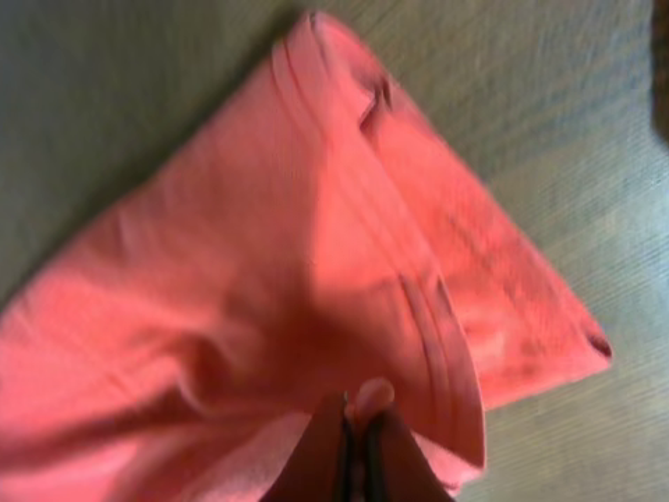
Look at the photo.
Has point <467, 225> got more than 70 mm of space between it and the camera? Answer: Yes
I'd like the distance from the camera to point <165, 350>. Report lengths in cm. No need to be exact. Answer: 19 cm
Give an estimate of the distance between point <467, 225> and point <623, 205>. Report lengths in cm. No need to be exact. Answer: 5 cm
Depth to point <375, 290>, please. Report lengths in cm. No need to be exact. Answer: 15 cm
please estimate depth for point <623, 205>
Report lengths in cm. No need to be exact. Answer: 13 cm
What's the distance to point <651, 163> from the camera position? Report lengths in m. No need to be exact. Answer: 0.12 m
